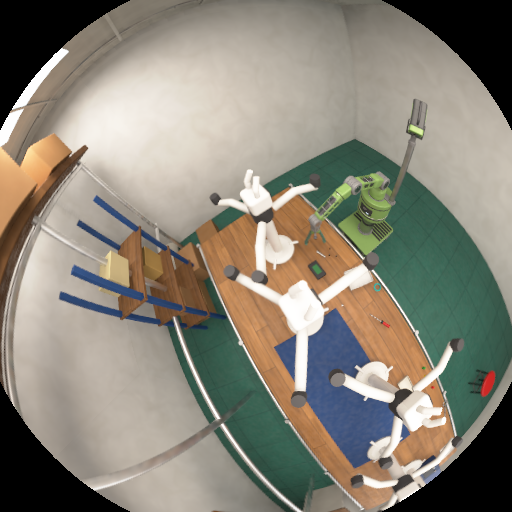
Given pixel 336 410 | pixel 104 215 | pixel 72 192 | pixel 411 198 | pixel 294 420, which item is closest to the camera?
pixel 336 410

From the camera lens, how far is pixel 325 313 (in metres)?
1.342

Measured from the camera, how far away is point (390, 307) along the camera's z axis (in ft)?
3.779

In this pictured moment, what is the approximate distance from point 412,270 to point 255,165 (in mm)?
3143

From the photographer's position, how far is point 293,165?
3.196 meters

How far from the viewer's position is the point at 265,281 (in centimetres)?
96.8

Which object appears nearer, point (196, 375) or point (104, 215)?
point (196, 375)

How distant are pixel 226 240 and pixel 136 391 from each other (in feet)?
7.346

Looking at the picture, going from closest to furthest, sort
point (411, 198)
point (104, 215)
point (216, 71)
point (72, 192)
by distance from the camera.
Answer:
1. point (216, 71)
2. point (72, 192)
3. point (104, 215)
4. point (411, 198)

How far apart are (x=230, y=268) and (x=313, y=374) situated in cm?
112.2

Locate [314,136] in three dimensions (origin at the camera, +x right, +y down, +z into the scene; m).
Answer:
(1.193, -2.436, 2.774)

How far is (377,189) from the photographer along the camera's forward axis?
1.142 meters

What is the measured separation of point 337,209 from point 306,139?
159.9cm

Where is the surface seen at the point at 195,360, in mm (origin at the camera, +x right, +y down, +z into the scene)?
(-955, 1650, 2252)

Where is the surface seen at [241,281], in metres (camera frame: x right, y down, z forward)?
(-0.086, 0.152, 1.013)

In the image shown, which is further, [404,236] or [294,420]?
[404,236]

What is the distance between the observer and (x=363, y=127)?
2.662 meters

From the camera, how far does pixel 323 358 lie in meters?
1.180

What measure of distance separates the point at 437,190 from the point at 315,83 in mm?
3088

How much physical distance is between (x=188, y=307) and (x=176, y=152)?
2110mm

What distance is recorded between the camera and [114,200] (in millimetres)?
1938

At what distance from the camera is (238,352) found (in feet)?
7.027

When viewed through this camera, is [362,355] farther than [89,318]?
No
